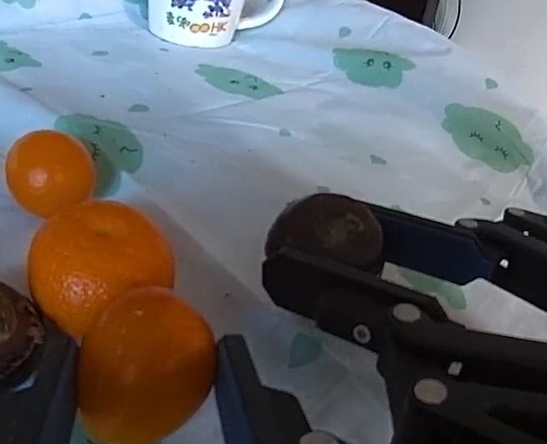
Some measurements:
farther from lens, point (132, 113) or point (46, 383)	Point (132, 113).
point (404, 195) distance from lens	278 mm.
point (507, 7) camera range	1349 mm.
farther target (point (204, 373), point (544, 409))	Point (204, 373).
